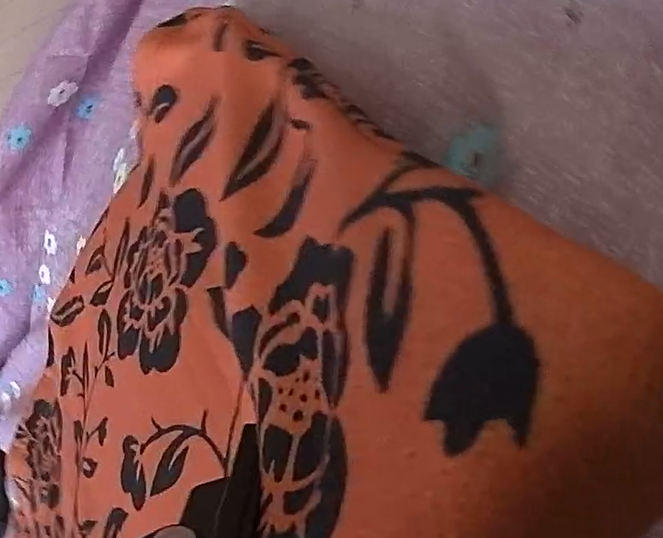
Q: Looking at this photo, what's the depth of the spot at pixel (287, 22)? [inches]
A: Its depth is about 7.7 inches.
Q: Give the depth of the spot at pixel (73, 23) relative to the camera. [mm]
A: Roughly 337 millimetres.
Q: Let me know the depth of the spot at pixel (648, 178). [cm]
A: Close to 8.4 centimetres.
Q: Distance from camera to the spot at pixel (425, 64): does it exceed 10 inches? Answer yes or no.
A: No
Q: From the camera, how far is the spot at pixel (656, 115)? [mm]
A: 84 millimetres or so.
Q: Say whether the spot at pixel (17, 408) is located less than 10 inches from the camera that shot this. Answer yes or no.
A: No
